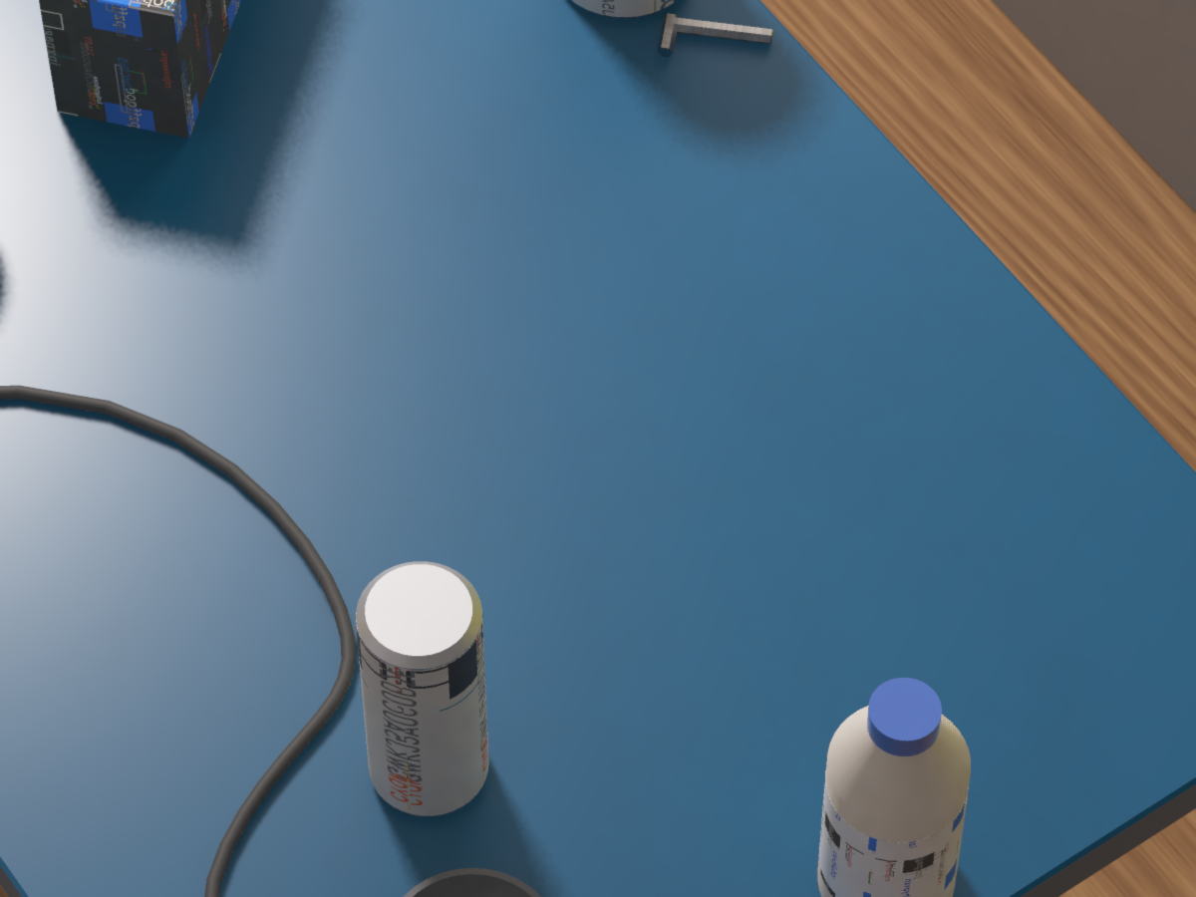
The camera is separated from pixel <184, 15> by two hundred eleven centimetres.
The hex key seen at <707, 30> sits two hundred twenty centimetres from the camera.
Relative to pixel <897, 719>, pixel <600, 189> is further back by thirty-three centimetres.
